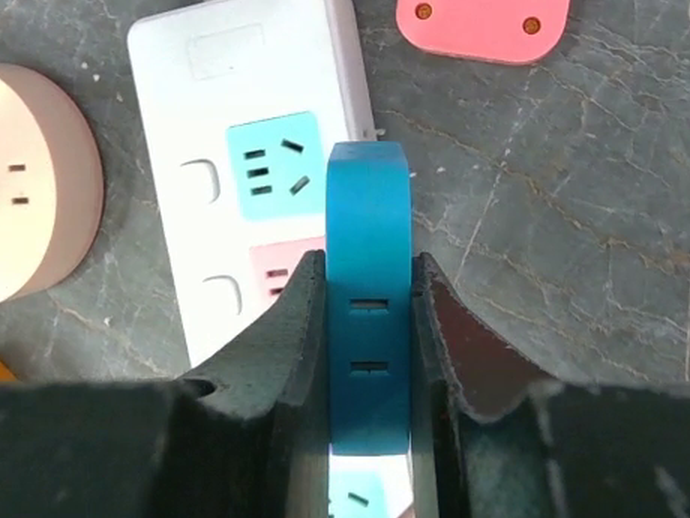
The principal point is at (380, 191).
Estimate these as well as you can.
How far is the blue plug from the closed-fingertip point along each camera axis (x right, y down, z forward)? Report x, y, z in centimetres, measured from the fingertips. -0.1, -1.4, -2.8
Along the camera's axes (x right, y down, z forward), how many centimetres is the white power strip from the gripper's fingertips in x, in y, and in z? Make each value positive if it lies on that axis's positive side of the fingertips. -4.5, -6.2, 7.0
